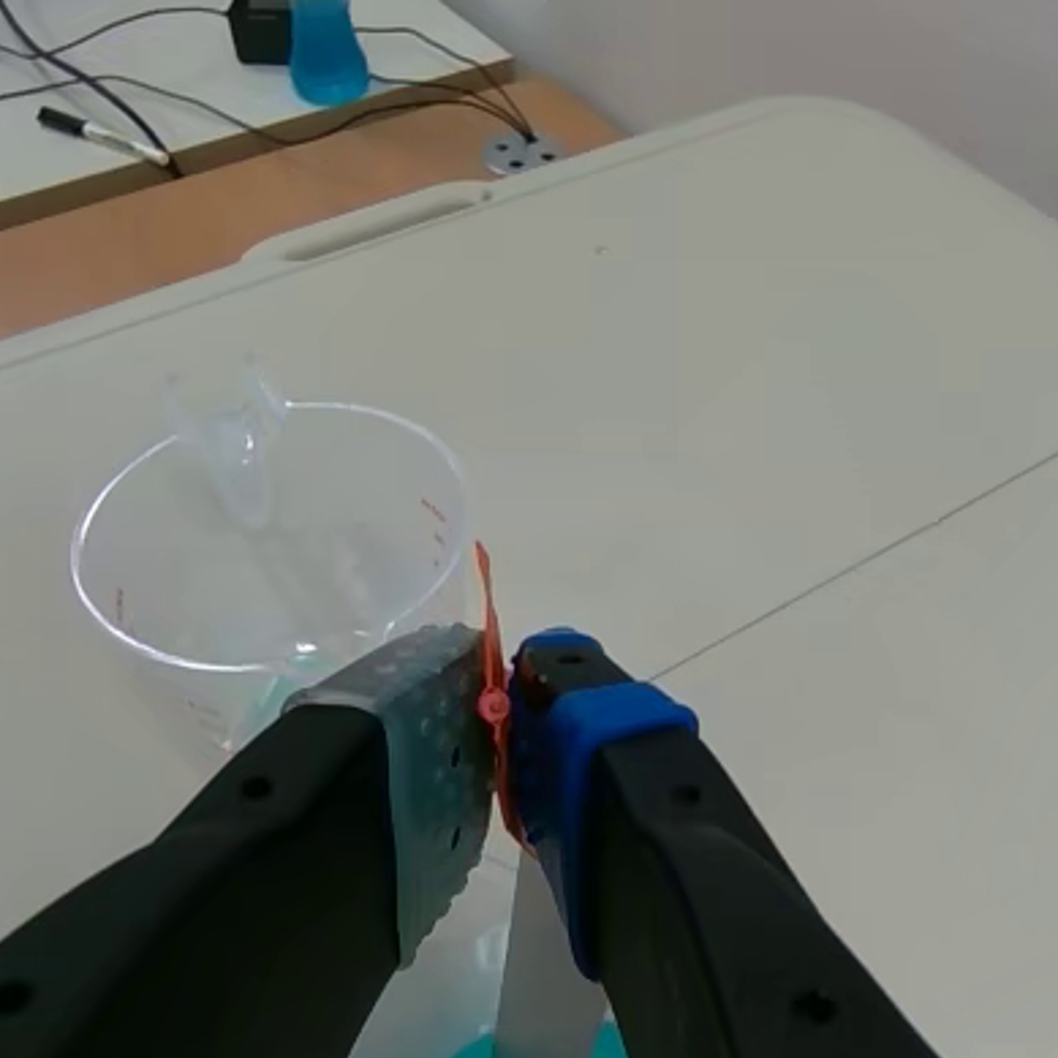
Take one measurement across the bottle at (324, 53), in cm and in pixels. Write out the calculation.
True span ≈ 6.1 cm
Edge pixels: (292, 53), (363, 53)
Span in the image = 363 − 292 = 71 px
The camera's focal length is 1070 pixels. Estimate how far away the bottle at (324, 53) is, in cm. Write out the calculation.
Depth = focal length × true span / span in the image = 1070 × 6.1 / 71 = 91.9 cm
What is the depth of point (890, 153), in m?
0.534
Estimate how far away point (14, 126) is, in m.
0.896
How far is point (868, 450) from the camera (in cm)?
40.9
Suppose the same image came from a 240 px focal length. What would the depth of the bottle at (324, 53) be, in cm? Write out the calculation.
Depth = focal length × true span / span in the image = 240 × 6.1 / 71 = 20.6 cm
